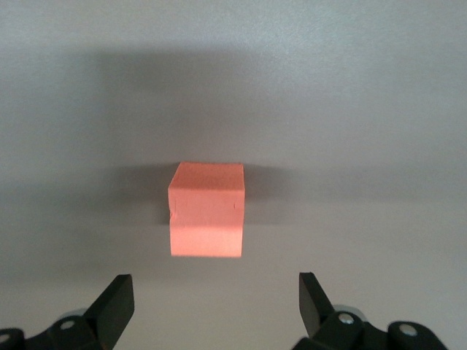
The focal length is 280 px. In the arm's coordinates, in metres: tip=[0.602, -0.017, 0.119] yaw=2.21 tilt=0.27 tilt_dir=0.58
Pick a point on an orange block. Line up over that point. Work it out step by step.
Orange block: pixel (206, 192)
Going straight down, the gripper lands at: (222, 219)
Error right in the image ≈ -0.012 m
Error up in the image ≈ 0.023 m
Image right, in the arm's axes = (cos(yaw), sin(yaw)) = (cos(2.21), sin(2.21)) = (-0.597, 0.803)
Image up, in the arm's axes = (-sin(yaw), cos(yaw)) = (-0.803, -0.597)
Move = error right × image right + error up × image up = -0.012 × (-0.597, 0.803) + 0.023 × (-0.803, -0.597) = (-0.011, -0.023) m
Goal = tip + move = (0.602, -0.017) + (-0.011, -0.023) = (0.591, -0.040) m
Length of the move = √((-0.011)² + (-0.023)²) = 0.025 m
Lined up before moving (within 0.02 m)? 0.025 ≥ 0.02, so no
